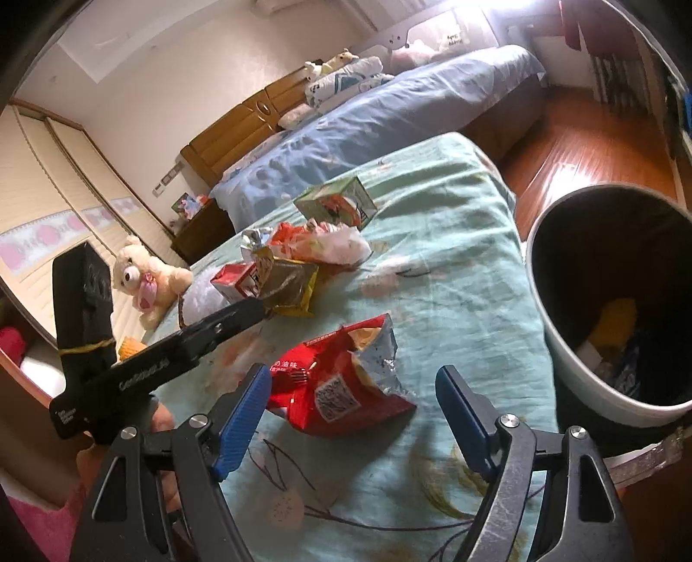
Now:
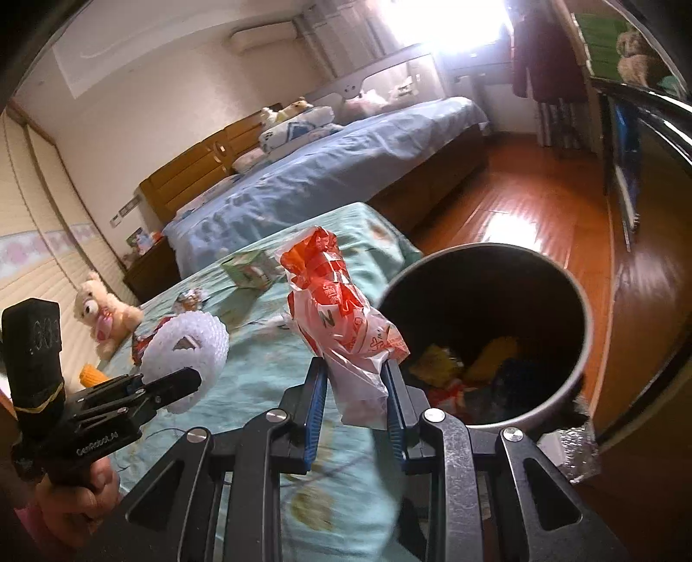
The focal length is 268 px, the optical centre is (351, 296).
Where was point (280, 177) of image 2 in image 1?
[343, 117]
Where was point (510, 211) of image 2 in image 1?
[579, 166]
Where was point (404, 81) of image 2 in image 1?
[452, 30]
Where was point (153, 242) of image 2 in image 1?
[200, 206]
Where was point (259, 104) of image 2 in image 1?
[298, 62]
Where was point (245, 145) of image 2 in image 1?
[289, 103]
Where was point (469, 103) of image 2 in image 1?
[525, 52]
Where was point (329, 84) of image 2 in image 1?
[370, 38]
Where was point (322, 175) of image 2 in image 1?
[390, 115]
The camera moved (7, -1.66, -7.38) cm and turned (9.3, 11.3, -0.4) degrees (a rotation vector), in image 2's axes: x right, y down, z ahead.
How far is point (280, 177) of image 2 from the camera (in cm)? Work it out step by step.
In image 1: (343, 117)
Lens distortion: too large to triangulate
Estimated depth ~ 73.2 cm
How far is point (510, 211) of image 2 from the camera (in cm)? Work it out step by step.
In image 1: (579, 166)
Lens distortion: too large to triangulate
Estimated depth ~ 106.0 cm
